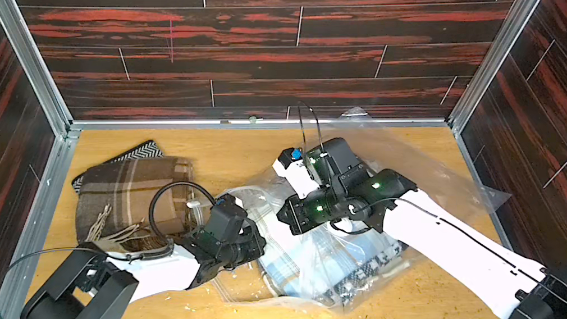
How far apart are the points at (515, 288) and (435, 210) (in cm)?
12.4
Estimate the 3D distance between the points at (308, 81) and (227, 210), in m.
0.558
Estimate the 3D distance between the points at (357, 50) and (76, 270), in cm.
85.6
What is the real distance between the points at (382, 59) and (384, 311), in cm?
62.8
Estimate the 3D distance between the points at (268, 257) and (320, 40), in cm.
55.1
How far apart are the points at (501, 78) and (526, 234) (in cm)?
39.6
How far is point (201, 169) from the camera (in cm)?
111.6
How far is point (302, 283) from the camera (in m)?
0.742
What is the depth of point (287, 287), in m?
0.845
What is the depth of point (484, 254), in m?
0.476
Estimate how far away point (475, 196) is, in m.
1.004
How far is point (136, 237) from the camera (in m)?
0.949
